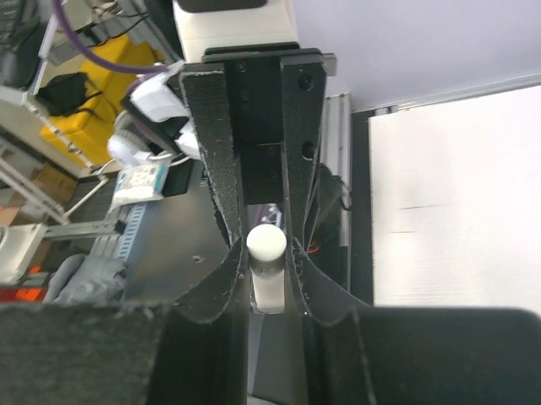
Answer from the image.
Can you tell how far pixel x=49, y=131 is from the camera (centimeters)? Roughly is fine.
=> 222 cm
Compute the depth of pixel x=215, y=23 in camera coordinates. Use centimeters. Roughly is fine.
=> 16 cm
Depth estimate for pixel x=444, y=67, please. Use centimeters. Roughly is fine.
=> 59 cm
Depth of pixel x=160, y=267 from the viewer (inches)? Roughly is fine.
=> 25 in
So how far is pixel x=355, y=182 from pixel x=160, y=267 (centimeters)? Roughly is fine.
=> 40 cm
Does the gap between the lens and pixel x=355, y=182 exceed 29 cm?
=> yes
